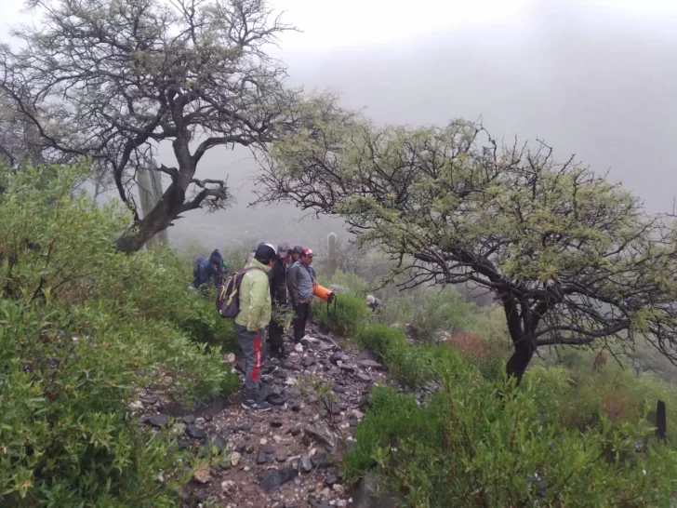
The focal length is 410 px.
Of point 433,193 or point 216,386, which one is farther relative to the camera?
point 433,193

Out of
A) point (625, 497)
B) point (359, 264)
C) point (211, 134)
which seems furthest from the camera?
point (359, 264)

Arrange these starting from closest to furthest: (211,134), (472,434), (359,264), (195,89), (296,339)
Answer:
(472,434) < (296,339) < (195,89) < (211,134) < (359,264)

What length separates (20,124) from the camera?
1030cm

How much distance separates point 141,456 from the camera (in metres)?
2.19

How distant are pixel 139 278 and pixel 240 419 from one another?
229cm

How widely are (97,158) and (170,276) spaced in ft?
24.0

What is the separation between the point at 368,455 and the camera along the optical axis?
354 centimetres

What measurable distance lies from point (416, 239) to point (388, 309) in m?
6.71

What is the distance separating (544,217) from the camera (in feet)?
13.9

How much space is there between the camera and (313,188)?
684 cm

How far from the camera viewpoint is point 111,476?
2215 millimetres

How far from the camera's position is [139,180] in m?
12.9

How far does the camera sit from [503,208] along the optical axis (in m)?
4.68

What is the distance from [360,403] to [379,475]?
5.99ft

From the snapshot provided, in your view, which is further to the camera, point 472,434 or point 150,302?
point 150,302

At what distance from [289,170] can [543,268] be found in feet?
13.2

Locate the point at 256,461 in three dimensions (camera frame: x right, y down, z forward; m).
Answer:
(-0.81, 2.04, 3.99)

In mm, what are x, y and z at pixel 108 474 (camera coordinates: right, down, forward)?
(-1221, 1167, 2150)

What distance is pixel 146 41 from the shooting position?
26.8ft

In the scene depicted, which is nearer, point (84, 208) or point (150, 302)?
point (84, 208)

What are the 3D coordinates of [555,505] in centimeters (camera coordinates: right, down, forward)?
(109, 126, 204)

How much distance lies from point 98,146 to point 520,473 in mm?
10154
